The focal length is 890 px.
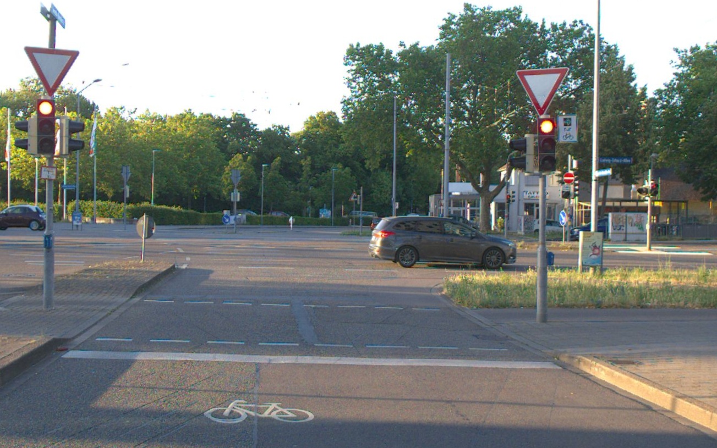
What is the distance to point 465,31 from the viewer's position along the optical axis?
63782 mm

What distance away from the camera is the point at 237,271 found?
23.2m

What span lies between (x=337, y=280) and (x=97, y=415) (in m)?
15.0

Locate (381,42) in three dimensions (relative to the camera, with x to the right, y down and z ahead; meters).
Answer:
(1.72, -13.41, 68.79)

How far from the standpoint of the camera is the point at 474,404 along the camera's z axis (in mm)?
7819

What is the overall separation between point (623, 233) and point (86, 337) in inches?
1663

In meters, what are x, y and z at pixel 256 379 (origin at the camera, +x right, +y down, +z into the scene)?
(-1.00, 1.45, 8.61)

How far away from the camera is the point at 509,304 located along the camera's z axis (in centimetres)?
1671

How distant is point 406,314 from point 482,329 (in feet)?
6.32

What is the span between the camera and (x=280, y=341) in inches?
456

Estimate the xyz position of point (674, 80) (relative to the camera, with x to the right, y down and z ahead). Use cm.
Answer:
(2491, -1083, 7159)

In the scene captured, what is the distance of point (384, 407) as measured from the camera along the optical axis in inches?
297

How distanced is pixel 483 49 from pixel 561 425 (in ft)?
197

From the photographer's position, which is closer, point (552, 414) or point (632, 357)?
point (552, 414)

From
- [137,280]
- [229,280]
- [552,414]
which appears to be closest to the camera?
[552,414]

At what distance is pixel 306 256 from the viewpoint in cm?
2967

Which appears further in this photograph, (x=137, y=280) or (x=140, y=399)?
(x=137, y=280)

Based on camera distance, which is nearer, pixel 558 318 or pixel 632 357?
pixel 632 357

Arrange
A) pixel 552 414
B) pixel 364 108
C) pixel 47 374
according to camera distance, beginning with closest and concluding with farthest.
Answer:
pixel 552 414 → pixel 47 374 → pixel 364 108

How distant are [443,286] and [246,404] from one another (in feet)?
43.4

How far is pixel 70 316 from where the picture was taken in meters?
12.9

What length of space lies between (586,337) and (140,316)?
6517 millimetres

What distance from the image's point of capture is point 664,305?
16903mm
